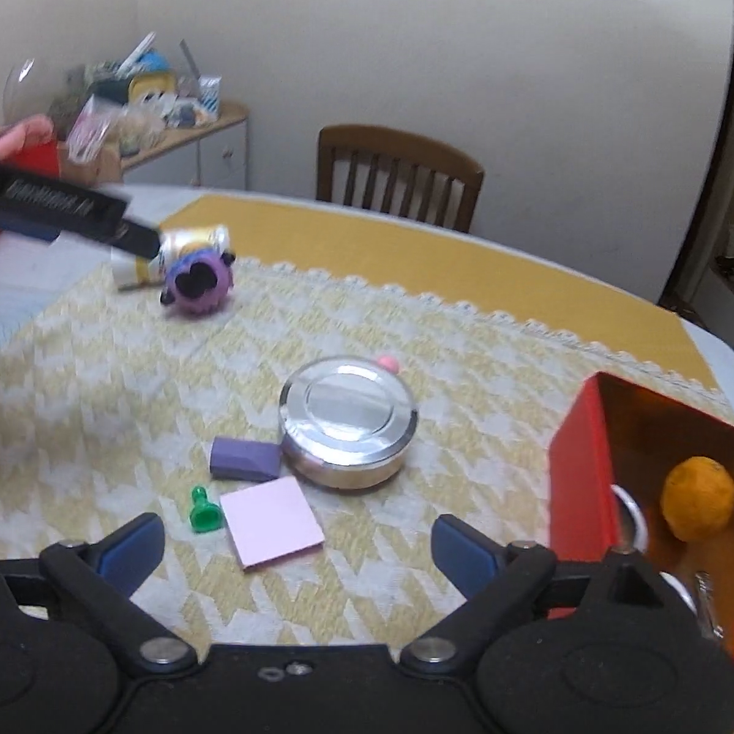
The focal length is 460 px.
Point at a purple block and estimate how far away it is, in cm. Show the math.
Location: (243, 460)
Endpoints: (210, 457), (280, 463)
Size in pixels = √((280 − 210)² + (463 − 457)²) = 70 px
Actual size ≈ 3.7 cm
Depth = focal length × actual size / size in pixels = 460 × 3.7 / 70 = 24.3 cm
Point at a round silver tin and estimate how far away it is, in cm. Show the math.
Location: (348, 416)
Endpoints: (280, 423), (417, 423)
Size in pixels = 417 − 280 = 137 px
Actual size ≈ 7.3 cm
Depth = focal length × actual size / size in pixels = 460 × 7.3 / 137 = 24.5 cm
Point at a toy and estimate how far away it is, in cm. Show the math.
Location: (199, 281)
Endpoints: (165, 276), (233, 286)
Size in pixels = √((233 − 165)² + (286 − 276)²) = 69 px
Actual size ≈ 5.3 cm
Depth = focal length × actual size / size in pixels = 460 × 5.3 / 69 = 35.3 cm
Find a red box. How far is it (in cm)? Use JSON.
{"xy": [624, 435], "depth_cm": 25.9}
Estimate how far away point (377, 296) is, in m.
0.395
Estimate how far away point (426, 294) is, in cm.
40.4
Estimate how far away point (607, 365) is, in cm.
35.2
